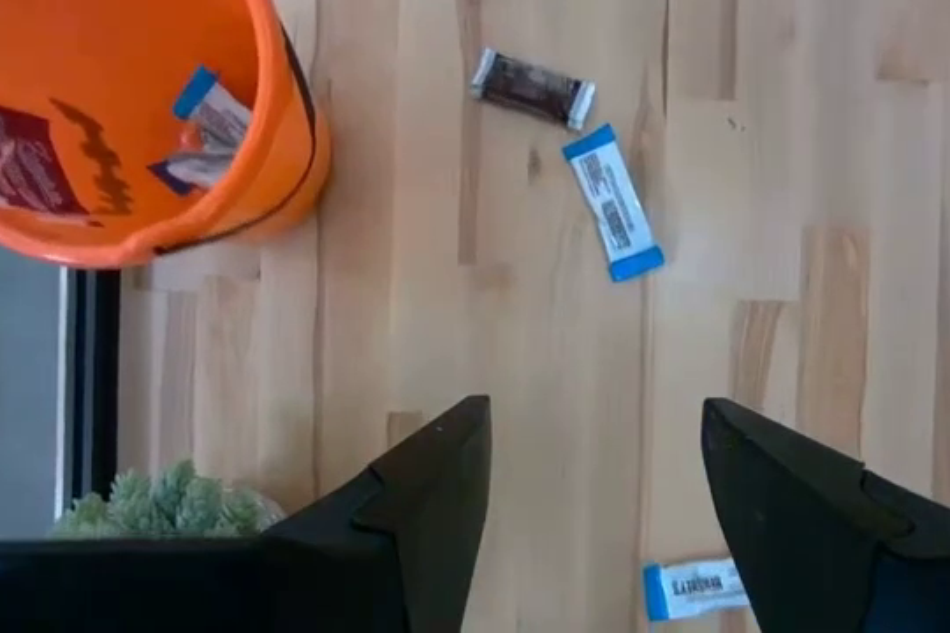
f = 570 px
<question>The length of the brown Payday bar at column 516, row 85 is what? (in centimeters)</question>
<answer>7.7 cm</answer>
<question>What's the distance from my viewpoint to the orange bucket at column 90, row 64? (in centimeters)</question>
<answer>31.1 cm</answer>
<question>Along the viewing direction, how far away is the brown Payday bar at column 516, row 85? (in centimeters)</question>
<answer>36.4 cm</answer>
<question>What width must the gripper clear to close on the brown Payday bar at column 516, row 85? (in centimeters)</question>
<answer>2.9 cm</answer>
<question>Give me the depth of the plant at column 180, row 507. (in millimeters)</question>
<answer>294 mm</answer>
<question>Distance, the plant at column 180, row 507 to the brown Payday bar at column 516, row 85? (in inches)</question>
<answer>12.2 in</answer>
